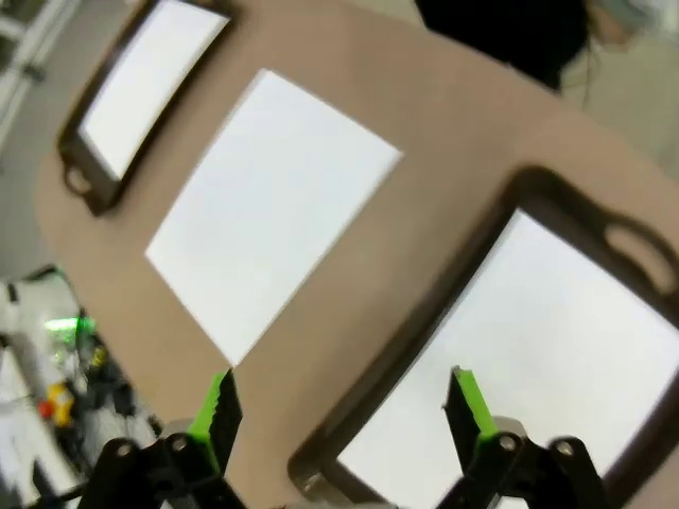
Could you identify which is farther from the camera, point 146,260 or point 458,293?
point 146,260

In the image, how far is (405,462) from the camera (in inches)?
13.28

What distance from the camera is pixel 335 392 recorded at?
0.372 m

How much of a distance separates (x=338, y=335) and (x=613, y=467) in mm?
311

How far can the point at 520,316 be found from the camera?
0.312 meters

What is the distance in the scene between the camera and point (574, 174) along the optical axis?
303 millimetres

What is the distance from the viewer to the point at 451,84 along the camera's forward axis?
1.144 ft

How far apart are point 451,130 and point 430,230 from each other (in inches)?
4.00

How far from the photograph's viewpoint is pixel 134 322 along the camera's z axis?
1.583ft

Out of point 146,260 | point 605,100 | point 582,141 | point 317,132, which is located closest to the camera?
point 582,141

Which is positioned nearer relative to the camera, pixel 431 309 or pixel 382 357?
pixel 431 309

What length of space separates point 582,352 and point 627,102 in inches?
48.82

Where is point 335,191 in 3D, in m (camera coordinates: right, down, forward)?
(-0.007, -0.076, 0.385)

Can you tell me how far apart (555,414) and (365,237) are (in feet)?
0.817

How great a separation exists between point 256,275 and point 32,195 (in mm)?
3079

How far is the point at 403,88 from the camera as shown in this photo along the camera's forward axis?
1.201 feet

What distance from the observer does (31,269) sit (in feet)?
7.178

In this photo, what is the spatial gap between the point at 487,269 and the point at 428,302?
0.201ft

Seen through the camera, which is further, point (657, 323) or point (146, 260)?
point (146, 260)

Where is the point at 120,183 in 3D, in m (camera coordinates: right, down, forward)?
(-0.324, -0.119, 0.483)

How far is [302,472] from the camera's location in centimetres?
35.6

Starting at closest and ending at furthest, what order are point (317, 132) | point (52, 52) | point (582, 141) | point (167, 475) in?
point (167, 475), point (582, 141), point (317, 132), point (52, 52)

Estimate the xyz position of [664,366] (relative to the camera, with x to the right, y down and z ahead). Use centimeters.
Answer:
(30.0, 9.4, 25.6)
